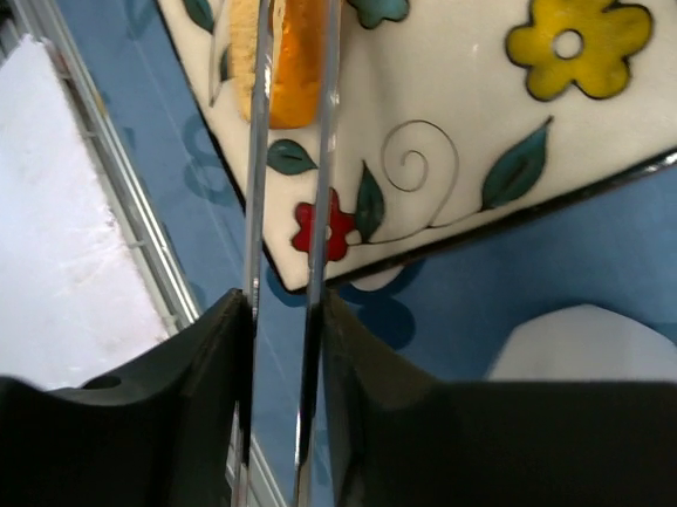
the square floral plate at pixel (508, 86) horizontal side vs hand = right
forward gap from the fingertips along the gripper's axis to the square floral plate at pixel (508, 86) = 91mm
